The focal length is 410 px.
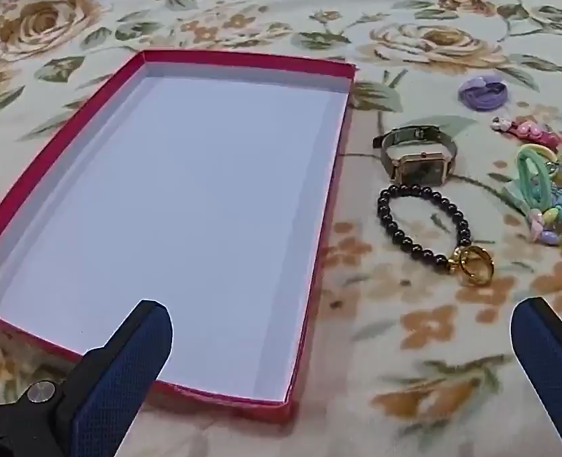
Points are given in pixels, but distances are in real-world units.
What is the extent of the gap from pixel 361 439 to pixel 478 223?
151 millimetres

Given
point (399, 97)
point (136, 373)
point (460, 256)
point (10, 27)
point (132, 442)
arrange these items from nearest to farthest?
1. point (136, 373)
2. point (132, 442)
3. point (460, 256)
4. point (399, 97)
5. point (10, 27)

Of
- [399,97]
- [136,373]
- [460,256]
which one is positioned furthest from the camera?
[399,97]

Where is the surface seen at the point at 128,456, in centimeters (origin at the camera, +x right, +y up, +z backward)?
(-7.5, -10.7, -16.4)

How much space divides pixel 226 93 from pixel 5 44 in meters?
0.43

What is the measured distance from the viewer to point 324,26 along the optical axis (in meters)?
0.42

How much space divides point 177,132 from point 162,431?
0.23 meters

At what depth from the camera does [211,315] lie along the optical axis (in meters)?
0.22

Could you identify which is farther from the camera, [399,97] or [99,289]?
[399,97]

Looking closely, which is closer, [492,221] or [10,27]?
[492,221]

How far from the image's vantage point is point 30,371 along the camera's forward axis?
8.24 inches

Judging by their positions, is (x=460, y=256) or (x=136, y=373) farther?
(x=460, y=256)

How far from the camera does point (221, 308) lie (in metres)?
0.22

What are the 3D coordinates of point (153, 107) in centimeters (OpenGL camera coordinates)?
(-11.6, 10.4, -34.6)

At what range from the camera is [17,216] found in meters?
0.25

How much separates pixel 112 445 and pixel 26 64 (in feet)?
1.85

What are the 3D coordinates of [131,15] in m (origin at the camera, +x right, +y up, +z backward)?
(-0.217, 0.282, -0.491)

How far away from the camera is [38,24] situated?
1.603ft

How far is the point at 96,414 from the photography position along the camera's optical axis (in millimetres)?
74

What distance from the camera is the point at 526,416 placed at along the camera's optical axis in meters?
0.14

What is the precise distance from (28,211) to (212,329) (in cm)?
16.6

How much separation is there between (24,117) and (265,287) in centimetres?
35.2

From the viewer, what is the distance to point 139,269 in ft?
0.78
